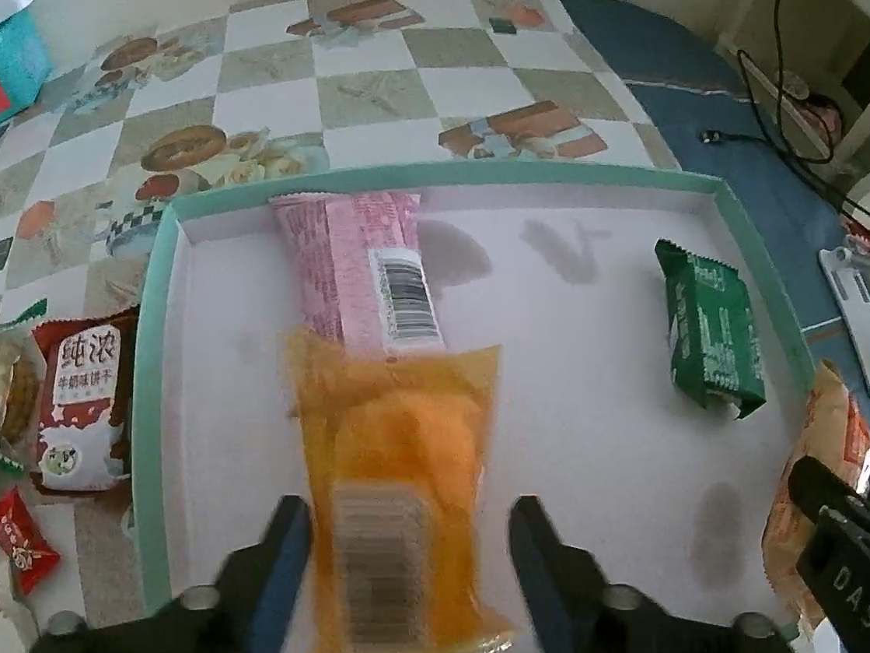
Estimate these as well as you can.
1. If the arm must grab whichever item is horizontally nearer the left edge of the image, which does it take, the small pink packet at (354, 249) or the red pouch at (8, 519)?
The red pouch
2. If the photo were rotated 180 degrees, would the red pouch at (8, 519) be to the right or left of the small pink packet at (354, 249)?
Right
